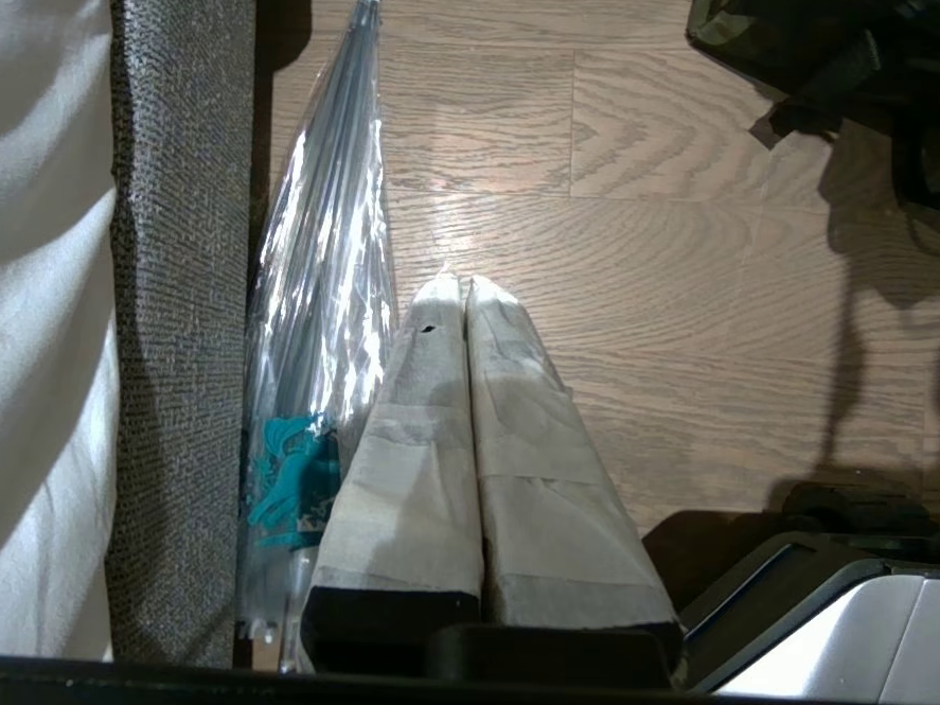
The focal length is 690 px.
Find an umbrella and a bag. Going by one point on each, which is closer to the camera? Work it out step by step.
Umbrella: at (322, 314), depth ≈ 54.3 cm
Bag: at (906, 33), depth ≈ 46.6 cm
Compare the depths: 46.6 < 54.3
Closer: bag
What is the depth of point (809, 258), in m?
0.60
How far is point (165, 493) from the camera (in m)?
0.34
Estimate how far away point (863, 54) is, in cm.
48.0
